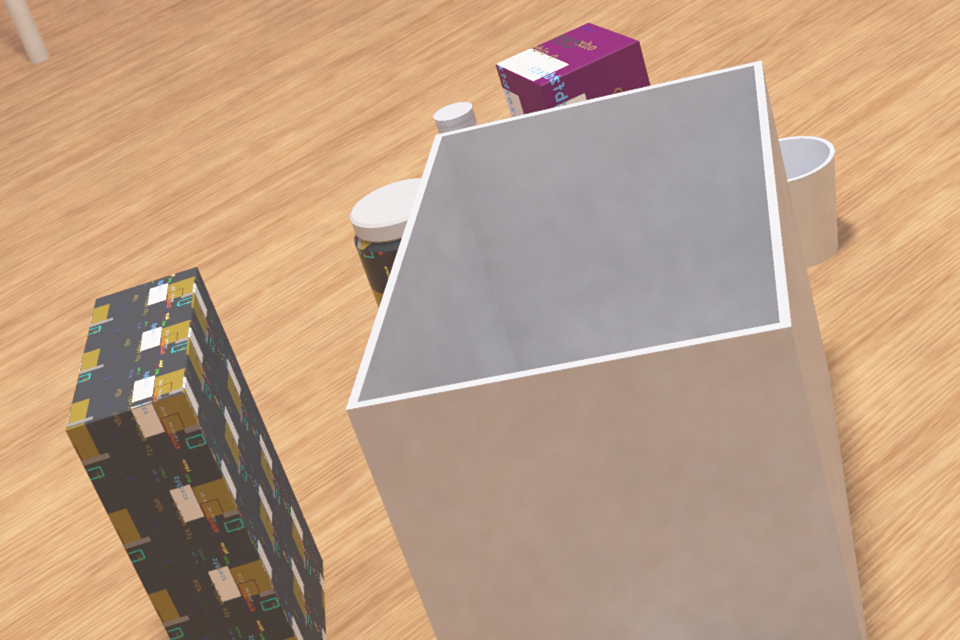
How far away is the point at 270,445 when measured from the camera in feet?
3.107

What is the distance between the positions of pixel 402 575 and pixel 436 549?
0.227 metres

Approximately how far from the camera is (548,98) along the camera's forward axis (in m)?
1.048

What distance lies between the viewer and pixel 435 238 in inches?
35.37

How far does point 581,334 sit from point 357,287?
1.156 feet

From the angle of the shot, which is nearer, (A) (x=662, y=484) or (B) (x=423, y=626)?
(A) (x=662, y=484)

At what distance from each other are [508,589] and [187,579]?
179 millimetres

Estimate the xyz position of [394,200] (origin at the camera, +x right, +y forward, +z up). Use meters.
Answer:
(-0.061, 1.123, 0.085)

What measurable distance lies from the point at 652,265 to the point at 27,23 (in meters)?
1.505

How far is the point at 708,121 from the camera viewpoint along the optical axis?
36.80 inches

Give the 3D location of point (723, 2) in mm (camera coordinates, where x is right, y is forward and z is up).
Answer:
(257, 1663, 335)

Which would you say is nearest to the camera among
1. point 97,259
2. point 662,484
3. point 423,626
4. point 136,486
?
point 662,484

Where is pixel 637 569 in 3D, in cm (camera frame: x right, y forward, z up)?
(7.4, 73.7, -11.7)

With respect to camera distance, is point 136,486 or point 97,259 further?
point 97,259

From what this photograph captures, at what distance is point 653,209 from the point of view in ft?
3.177

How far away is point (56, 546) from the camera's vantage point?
1.109 meters

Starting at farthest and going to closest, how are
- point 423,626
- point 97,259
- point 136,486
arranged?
point 97,259, point 423,626, point 136,486

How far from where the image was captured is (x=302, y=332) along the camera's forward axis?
4.215 feet

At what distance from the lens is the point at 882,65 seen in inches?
55.41

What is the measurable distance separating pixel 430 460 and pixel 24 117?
1479 millimetres

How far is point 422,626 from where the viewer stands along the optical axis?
91.6 centimetres

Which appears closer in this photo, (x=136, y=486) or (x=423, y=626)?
(x=136, y=486)

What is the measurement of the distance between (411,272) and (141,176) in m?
0.952
